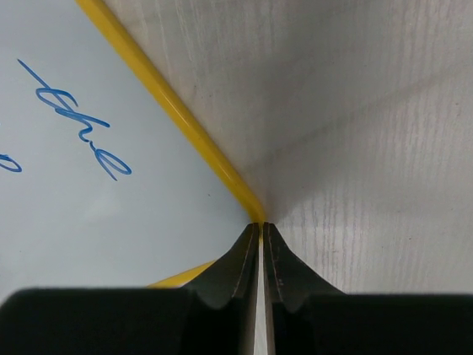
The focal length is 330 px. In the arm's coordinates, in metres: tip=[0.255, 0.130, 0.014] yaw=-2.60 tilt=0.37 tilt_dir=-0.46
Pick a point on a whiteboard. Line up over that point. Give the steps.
Whiteboard: at (106, 199)
Where the gripper would land: (259, 232)
Offset right in the picture ≈ -0.079 m
Offset up in the picture ≈ 0.004 m
Picture right, in the arm's axes = (cos(yaw), sin(yaw)) = (cos(-2.60), sin(-2.60)) = (-0.857, -0.516)
Picture up, in the arm's axes = (-sin(yaw), cos(yaw)) = (0.516, -0.857)
Move = offset right * picture right + offset up * picture up = -0.079 * (-0.857, -0.516) + 0.004 * (0.516, -0.857) = (0.070, 0.037) m
Goal = tip + move = (0.255, 0.130) + (0.070, 0.037) = (0.325, 0.167) m
Distance to move = sqrt(0.070^2 + 0.037^2) = 0.079 m
Lined up already (within 0.02 m)? 0.079 >= 0.02, so no
